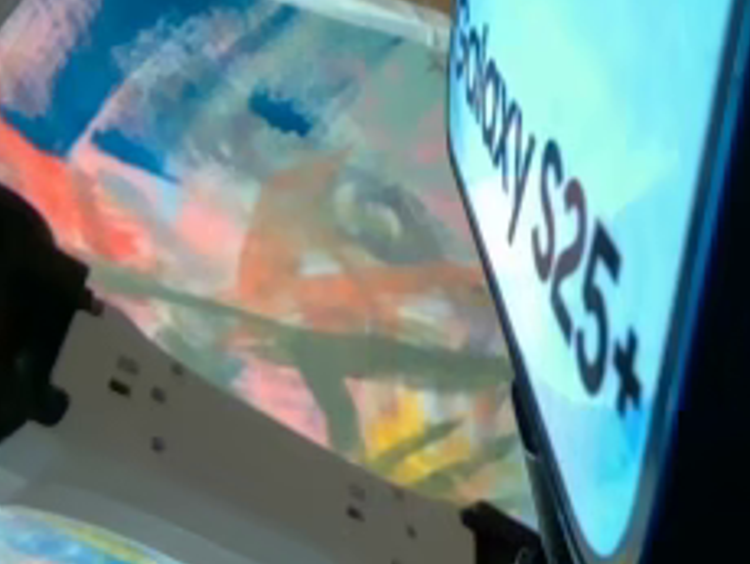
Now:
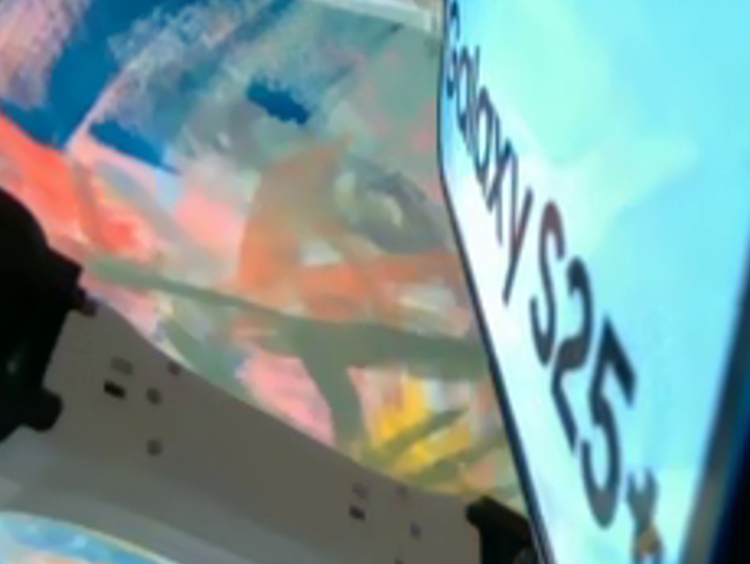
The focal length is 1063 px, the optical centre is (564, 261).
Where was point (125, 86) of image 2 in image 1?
[128, 95]
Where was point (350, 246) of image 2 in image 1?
[348, 256]
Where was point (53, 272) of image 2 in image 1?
[62, 271]
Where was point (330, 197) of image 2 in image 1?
[330, 208]
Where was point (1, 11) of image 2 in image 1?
[12, 18]
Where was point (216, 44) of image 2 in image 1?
[219, 54]
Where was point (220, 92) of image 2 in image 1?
[222, 103]
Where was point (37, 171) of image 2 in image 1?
[39, 178]
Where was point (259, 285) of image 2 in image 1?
[257, 295]
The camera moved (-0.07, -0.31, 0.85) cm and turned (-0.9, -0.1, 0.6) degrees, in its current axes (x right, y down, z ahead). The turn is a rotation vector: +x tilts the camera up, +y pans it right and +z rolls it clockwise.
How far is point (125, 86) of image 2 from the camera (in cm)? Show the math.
Match in image 1: (128, 95)
Lens distortion: small
With the camera's turn undone = (128, 95) rotated by (0.9, 0.1, -0.6) degrees = (127, 83)
Shift in y = 83 − 86 = -3 px, too small to triangulate
Depth by eye ≈ 99.6 cm
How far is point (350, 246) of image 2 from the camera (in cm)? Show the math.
Match in image 1: (348, 256)
Lens distortion: small
With the camera's turn undone = (348, 256) rotated by (0.9, 0.1, -0.6) degrees = (350, 242)
Shift in y = 242 − 246 = -4 px, too small to triangulate
Depth by eye ≈ 114.5 cm
